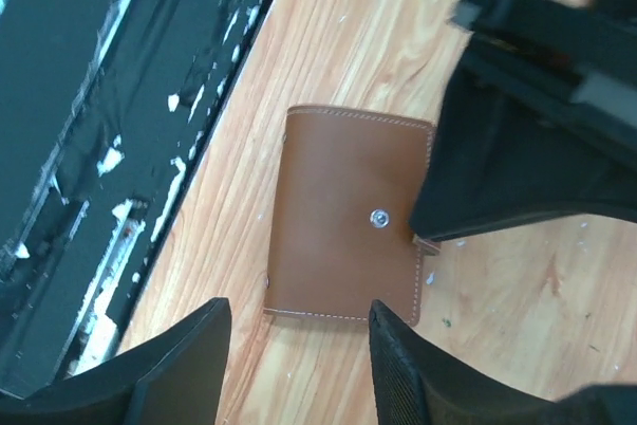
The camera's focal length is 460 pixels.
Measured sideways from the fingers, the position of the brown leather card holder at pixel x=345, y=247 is 2.1 cm right.
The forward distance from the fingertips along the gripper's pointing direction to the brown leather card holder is 6.2 cm.
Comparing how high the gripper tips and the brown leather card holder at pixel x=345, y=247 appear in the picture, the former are lower.
